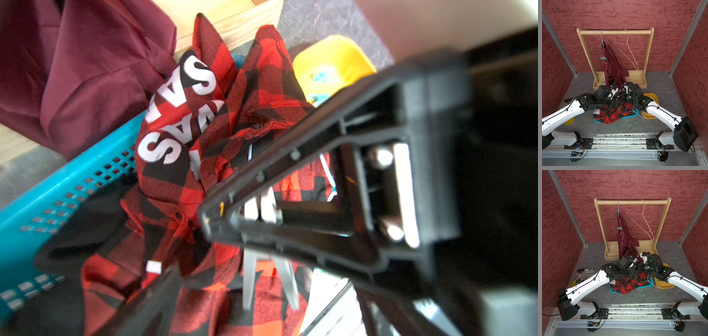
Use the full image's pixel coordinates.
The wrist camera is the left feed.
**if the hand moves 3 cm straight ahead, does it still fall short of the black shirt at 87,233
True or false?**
true

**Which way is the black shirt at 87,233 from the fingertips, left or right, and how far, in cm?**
16.5 cm left

